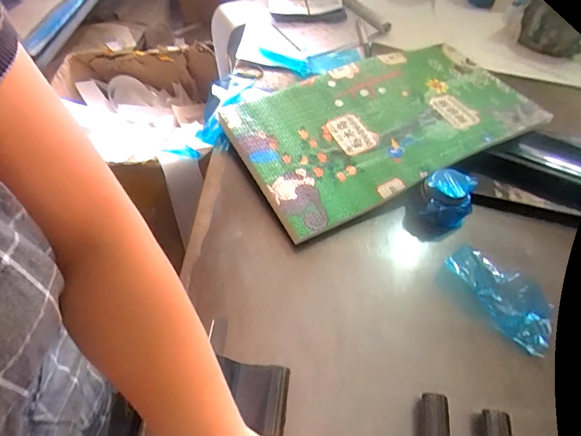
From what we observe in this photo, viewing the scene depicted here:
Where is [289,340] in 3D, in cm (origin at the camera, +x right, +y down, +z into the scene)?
(-0.1, 13.3, 39.9)

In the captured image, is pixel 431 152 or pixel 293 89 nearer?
pixel 431 152

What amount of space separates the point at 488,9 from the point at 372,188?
69.9cm

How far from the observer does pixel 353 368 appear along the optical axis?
1.256 feet

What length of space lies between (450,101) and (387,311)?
37.1 centimetres

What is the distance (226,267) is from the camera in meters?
0.441

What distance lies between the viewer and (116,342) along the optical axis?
0.252 meters

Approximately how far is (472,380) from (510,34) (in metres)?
0.761

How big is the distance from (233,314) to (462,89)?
0.522 metres

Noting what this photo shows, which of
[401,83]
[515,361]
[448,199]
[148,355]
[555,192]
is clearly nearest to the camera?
[148,355]

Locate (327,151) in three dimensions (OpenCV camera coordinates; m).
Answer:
(0.054, -0.097, 0.534)

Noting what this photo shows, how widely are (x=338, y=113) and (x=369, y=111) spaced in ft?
0.157

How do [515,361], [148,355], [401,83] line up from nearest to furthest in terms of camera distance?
[148,355] < [515,361] < [401,83]

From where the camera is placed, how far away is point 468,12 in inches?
34.72

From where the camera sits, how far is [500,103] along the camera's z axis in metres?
0.591

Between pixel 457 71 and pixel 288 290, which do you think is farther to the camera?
pixel 457 71

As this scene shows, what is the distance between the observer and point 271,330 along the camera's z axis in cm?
40.4

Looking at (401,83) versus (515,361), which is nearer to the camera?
(515,361)

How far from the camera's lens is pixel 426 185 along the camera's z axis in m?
0.481

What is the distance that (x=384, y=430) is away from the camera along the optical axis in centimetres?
35.4

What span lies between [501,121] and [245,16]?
0.648 metres

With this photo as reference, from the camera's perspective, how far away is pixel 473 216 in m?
0.507

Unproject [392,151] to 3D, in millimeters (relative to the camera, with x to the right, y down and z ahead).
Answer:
(147, -96, 529)
